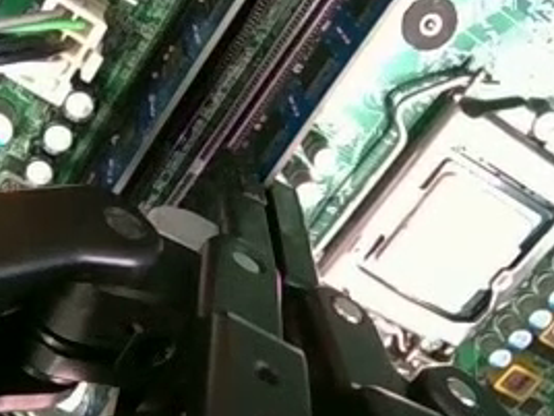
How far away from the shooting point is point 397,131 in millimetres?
191

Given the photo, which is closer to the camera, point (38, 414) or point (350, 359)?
point (350, 359)

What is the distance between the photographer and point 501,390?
0.745 feet

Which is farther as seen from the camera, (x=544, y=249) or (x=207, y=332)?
(x=544, y=249)

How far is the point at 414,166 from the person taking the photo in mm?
193

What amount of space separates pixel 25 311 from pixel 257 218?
50mm

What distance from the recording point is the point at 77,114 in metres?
0.167

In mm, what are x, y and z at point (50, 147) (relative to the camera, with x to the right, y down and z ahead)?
(-48, -13, 169)

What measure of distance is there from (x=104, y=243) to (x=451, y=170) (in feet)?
0.346

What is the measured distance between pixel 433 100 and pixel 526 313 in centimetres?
6.4

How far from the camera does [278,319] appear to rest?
117mm

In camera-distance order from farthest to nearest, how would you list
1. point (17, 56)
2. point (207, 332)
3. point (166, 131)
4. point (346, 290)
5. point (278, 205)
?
point (346, 290), point (166, 131), point (278, 205), point (17, 56), point (207, 332)

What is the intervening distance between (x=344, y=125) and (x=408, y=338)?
6.3cm

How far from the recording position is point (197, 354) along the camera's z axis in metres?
0.097

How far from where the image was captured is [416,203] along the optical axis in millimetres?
198

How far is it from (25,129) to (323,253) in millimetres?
76

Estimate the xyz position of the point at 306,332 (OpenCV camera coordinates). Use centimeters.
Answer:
(0.4, 1.9, 12.7)

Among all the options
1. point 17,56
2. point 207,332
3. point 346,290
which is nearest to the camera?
point 207,332

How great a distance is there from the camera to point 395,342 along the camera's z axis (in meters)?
0.219

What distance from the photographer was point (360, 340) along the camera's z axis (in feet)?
0.417

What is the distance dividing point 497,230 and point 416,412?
106 mm

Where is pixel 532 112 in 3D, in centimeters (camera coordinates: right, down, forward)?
(5.7, -2.1, 19.5)
